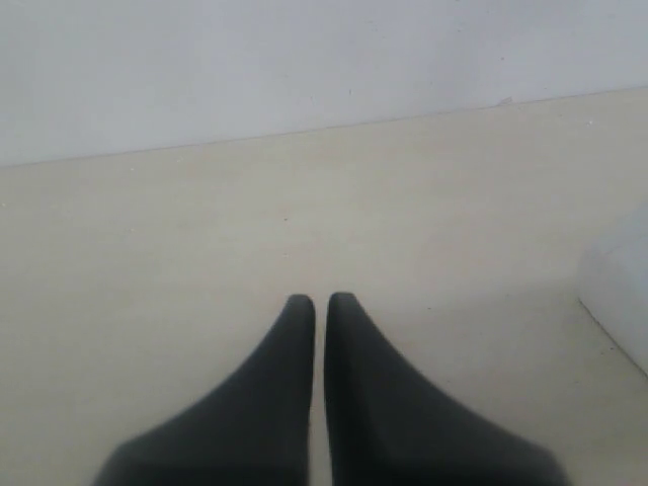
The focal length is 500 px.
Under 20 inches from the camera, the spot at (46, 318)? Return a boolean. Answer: true
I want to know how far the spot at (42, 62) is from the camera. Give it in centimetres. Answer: roughly 59.3 centimetres
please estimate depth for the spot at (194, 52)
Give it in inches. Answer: roughly 24.0 inches
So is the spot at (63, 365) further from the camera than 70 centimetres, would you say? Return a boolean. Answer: false
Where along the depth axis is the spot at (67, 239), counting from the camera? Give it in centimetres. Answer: roughly 49.8 centimetres
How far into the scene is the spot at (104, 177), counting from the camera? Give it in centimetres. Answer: roughly 60.8 centimetres
